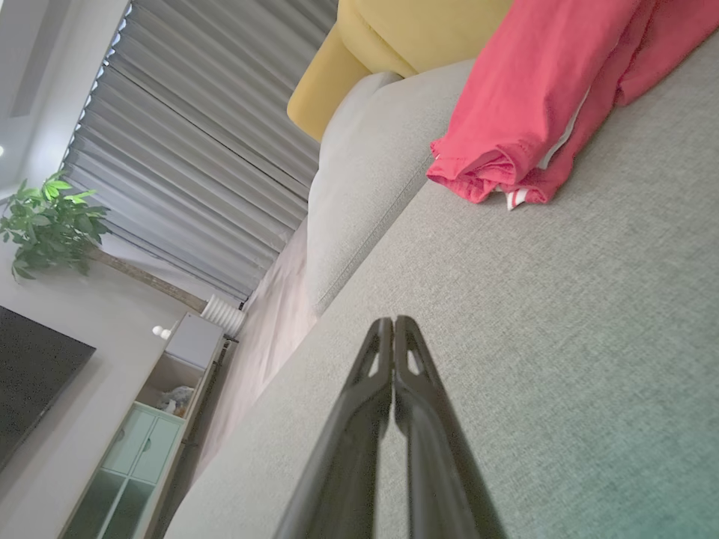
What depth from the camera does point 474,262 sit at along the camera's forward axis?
226mm

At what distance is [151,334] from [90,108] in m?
2.012

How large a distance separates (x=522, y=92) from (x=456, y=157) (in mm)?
65

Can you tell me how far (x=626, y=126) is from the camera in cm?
18.3

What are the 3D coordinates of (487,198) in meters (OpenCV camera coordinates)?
(0.089, -0.050, 0.256)

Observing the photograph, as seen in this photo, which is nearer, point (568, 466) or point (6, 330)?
point (568, 466)

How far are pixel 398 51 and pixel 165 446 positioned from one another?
231.2 centimetres

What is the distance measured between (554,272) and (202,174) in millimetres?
3900

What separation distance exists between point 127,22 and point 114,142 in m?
0.966

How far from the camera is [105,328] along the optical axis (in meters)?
2.896

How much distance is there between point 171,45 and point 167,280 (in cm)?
200.3

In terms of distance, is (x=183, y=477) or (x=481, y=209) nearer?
(x=481, y=209)

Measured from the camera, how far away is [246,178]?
144.63 inches

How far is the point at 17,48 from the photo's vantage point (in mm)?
2716

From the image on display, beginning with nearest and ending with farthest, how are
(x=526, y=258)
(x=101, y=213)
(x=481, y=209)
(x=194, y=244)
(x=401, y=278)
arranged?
(x=526, y=258)
(x=481, y=209)
(x=401, y=278)
(x=101, y=213)
(x=194, y=244)

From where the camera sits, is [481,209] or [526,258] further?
[481,209]

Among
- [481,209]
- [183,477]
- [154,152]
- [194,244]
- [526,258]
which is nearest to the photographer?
[526,258]

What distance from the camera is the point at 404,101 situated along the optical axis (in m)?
0.789

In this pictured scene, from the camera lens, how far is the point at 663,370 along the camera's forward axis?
11.3 cm

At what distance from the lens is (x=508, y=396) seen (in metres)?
0.155

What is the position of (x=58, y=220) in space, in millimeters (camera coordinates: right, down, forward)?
(-2258, -365, 2936)

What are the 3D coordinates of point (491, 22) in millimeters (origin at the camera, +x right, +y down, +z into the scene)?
(204, -382, 577)

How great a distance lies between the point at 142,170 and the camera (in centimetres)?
360.3
